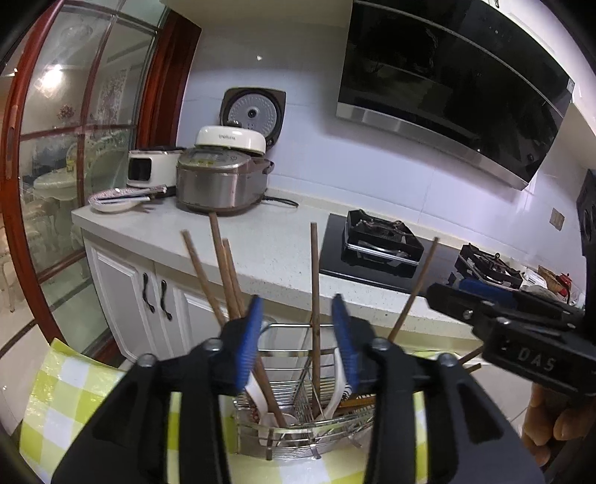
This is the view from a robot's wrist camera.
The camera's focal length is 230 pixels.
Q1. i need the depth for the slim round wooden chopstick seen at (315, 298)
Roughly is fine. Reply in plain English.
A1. Estimated at 186 millimeters.

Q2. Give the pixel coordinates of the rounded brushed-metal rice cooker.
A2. (219, 179)

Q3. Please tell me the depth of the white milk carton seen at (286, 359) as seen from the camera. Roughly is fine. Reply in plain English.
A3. I don't see a white milk carton.

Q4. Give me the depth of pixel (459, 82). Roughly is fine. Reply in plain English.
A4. The depth is 454 millimeters.

